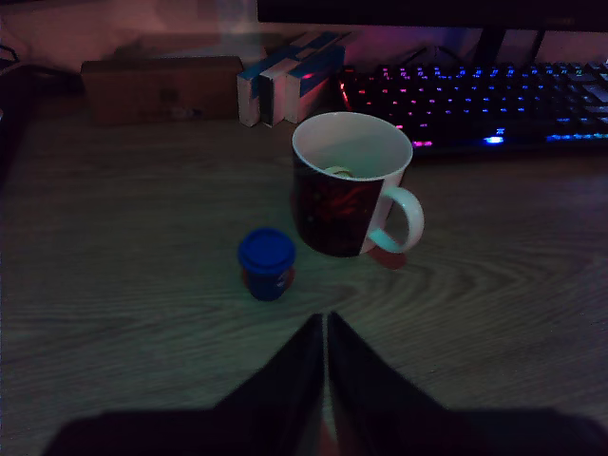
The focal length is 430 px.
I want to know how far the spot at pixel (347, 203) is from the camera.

Approximately 28.1 centimeters

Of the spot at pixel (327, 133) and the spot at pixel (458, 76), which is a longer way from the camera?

The spot at pixel (458, 76)

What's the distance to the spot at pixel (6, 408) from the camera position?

Approximately 23.2 centimeters

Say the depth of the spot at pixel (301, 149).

Approximately 30.7 centimeters

